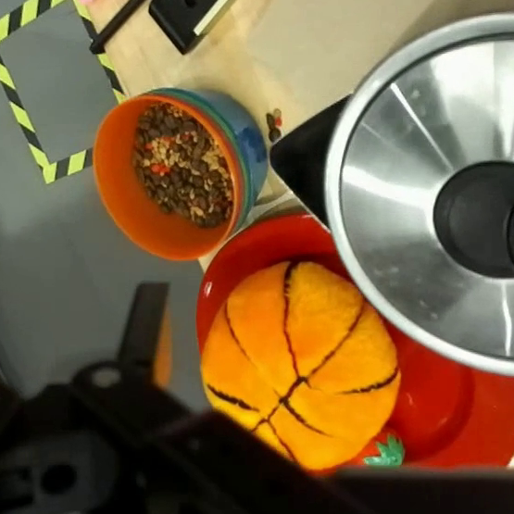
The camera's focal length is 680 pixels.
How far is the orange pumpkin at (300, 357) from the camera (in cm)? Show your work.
Actual size ≈ 13.4 cm
Endpoints: (224, 306), (388, 417)
Size in pixels = √((388 - 224)² + (417 - 306)²) = 198 px
Distance from the camera = focal length × actual size / size in pixels = 680 × 13.4 / 198 = 46.0 cm
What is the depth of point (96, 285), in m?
2.20
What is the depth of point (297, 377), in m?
0.44
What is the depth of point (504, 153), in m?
0.20
